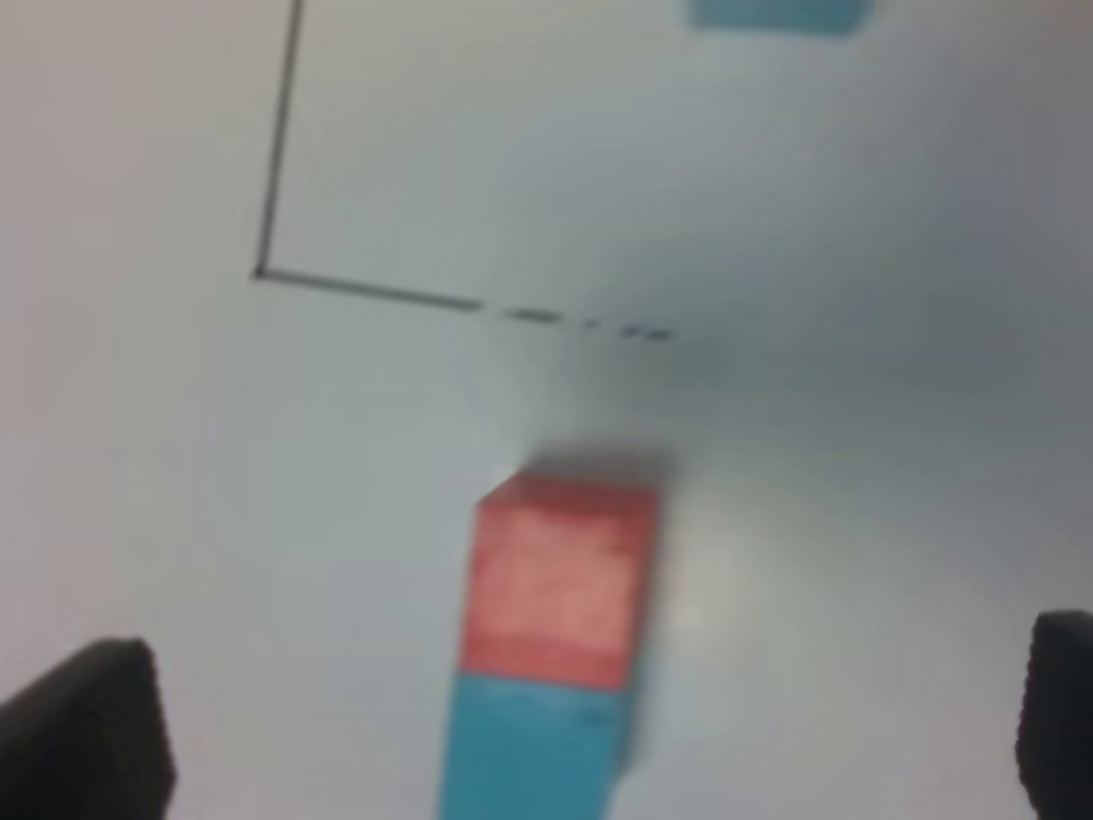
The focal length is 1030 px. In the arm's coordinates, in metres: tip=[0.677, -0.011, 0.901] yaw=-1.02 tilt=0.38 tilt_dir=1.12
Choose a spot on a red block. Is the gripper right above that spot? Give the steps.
Red block: at (564, 547)
Where the gripper would land: (687, 480)
Gap right in the image ≈ -0.023 m
Gap up in the image ≈ -0.007 m
Image right, in the arm's axes = (cos(yaw), sin(yaw)) = (cos(-1.02), sin(-1.02)) = (0.523, -0.852)
Image up, in the arm's axes = (-sin(yaw), cos(yaw)) = (0.852, 0.523)
Move = gap right × image right + gap up × image up = -0.023 × (0.523, -0.852) + (-0.007) × (0.852, 0.523) = (-0.018, 0.016) m
Target = tip + move = (0.677, -0.011) + (-0.018, 0.016) = (0.659, 0.005) m
Length of the move = √((-0.018)² + 0.016²) = 0.024 m
Lined up (within 0.02 m)? 0.024 ≥ 0.02, so no
